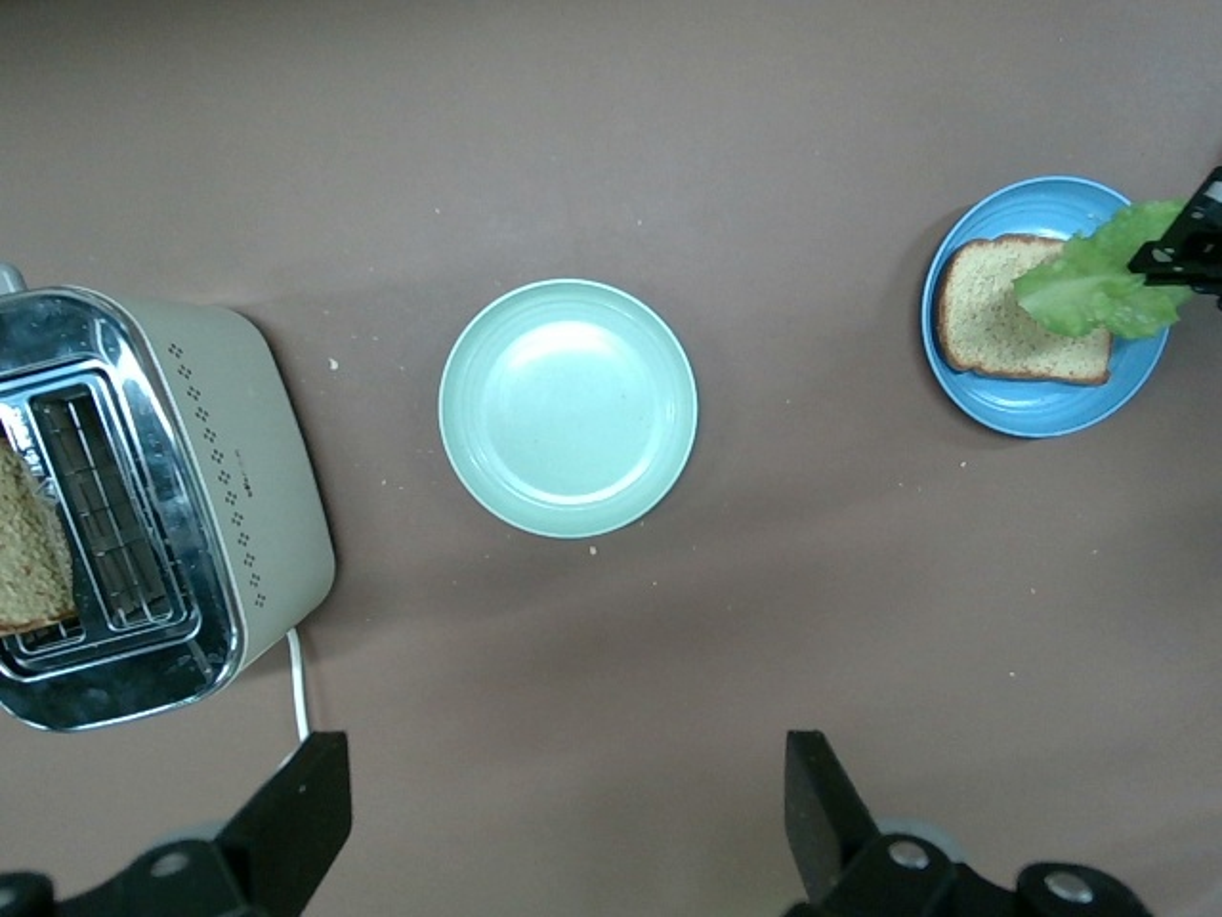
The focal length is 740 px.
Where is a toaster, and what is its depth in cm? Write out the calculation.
Pixel: (146, 411)
Opposite edges: (167, 302), (167, 709)
Size in pixels = 709 - 302 = 407 px
True size: about 24.5 cm
Distance = focal length * true size / size in pixels = 740 * 24.5 / 407 = 44.5 cm
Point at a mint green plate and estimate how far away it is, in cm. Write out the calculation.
Pixel: (566, 405)
Opposite edges: (568, 279), (568, 537)
Size in pixels = 537 - 279 = 258 px
True size: about 19.9 cm
Distance = focal length * true size / size in pixels = 740 * 19.9 / 258 = 57.1 cm
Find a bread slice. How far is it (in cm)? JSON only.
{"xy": [986, 333], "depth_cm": 56.4}
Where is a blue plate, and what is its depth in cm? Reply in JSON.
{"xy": [1054, 205], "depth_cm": 56.7}
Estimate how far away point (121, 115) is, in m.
0.551
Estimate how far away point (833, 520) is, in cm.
60.9
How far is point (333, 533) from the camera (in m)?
0.600
